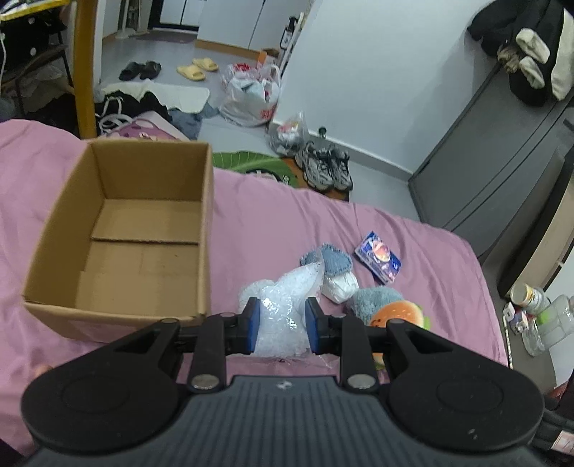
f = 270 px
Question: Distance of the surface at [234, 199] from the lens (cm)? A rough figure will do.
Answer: roughly 35 cm

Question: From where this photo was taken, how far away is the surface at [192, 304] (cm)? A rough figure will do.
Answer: roughly 25 cm

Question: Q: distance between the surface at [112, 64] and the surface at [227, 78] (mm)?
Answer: roughly 962 mm

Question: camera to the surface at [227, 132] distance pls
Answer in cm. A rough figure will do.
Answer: roughly 115 cm

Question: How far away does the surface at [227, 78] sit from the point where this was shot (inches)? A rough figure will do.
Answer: roughly 49 in

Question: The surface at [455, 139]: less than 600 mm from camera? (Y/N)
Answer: N

